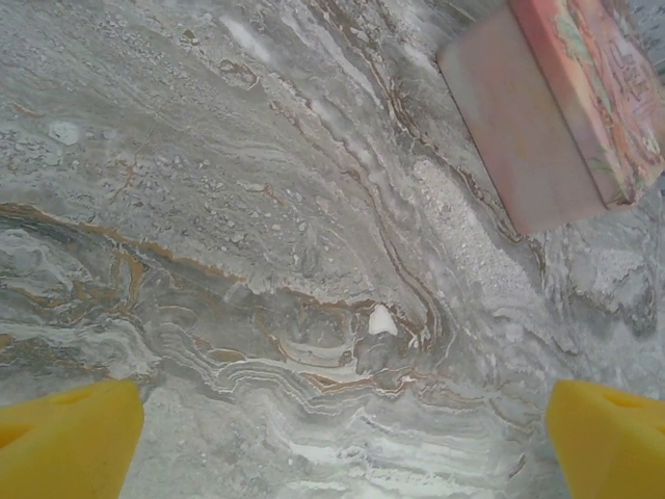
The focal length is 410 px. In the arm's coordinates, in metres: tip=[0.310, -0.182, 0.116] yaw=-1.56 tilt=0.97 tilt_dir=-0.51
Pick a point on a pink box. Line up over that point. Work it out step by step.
Pink box: pixel (555, 87)
Spot straight below the gripper: (201, 401)
Error right in the image ~ 0.197 m
Error up in the image ~ 0.205 m
Image right, in the arm's axes = (cos(yaw), sin(yaw)) = (cos(-1.56), sin(-1.56)) = (0.011, -1.000)
Image up, in the arm's axes = (-sin(yaw), cos(yaw)) = (1.000, 0.011)
Move = error right * image right + error up * image up = 0.197 * (0.011, -1.000) + 0.205 * (1.000, 0.011) = (0.207, -0.195) m
Target = tip + move = (0.310, -0.182) + (0.207, -0.195) = (0.517, -0.377) m
Length of the move = sqrt(0.207**2 + (-0.195)**2) = 0.284 m
Already lined up (within 0.02 m)? 0.284 >= 0.02, so no
